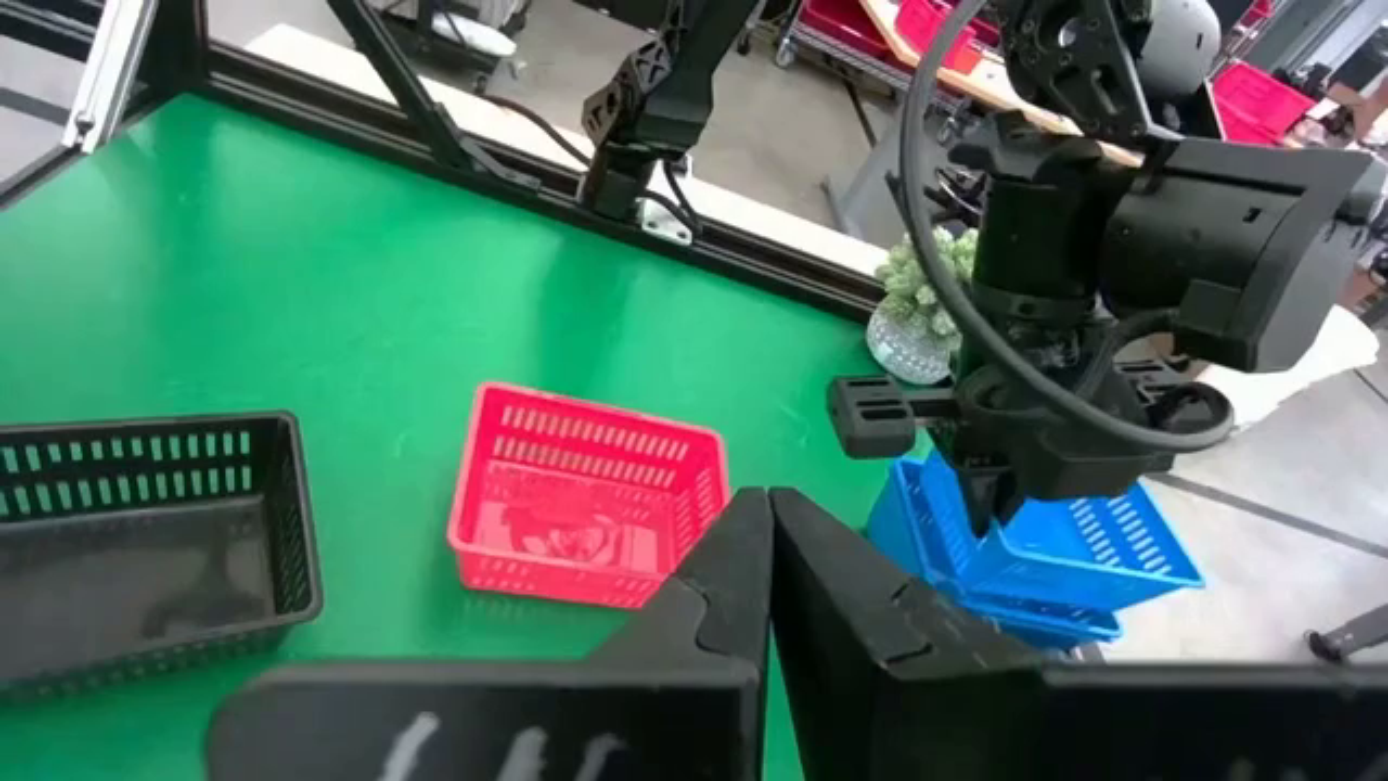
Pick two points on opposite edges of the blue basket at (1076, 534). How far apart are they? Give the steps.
Actual span ≈ 17.1 cm
Edges: (908, 517), (1192, 563)
Span in pixels = √((1192 − 908)² + (563 − 517)²) = 288 px
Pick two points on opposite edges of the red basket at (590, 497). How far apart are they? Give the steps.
Actual span ≈ 11.2 cm
Edges: (569, 599), (610, 409)
Span in pixels = √((610 − 569)² + (599 − 409)²) = 194 px
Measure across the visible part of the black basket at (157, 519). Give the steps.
Actual span ≈ 10.7 cm
Edges: (148, 422), (162, 668)
Span in pixels = √((162 − 148)² + (668 − 422)²) = 246 px
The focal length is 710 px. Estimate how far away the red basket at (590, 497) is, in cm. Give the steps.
Depth = focal length × actual span ÷ span in pixels = 710 × 11.2 ÷ 194 = 41.0 cm
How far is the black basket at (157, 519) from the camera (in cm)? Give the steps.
Depth = focal length × actual span ÷ span in pixels = 710 × 10.7 ÷ 246 = 30.9 cm
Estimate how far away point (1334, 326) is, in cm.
254.6
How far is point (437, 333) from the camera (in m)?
0.486
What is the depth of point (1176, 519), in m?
2.303
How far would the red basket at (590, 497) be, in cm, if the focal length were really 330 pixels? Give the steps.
Depth = focal length × actual span ÷ span in pixels = 330 × 11.2 ÷ 194 = 19.1 cm
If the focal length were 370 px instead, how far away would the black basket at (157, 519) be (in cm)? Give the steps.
Depth = focal length × actual span ÷ span in pixels = 370 × 10.7 ÷ 246 = 16.1 cm
